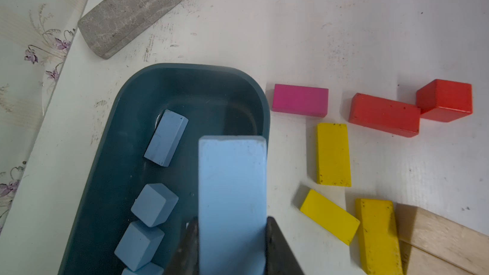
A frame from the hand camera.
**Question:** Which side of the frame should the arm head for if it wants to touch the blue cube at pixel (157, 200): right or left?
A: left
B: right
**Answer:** A

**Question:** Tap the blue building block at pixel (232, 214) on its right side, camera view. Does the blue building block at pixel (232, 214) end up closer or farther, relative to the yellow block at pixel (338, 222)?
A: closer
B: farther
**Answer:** B

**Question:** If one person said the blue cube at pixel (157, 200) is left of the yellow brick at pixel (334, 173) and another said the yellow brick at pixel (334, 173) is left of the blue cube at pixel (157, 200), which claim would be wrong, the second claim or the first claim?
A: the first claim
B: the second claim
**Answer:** B

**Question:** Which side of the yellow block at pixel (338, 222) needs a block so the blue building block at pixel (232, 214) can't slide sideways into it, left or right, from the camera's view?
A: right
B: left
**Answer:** B

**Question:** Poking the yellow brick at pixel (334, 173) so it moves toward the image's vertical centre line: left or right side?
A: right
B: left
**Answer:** A

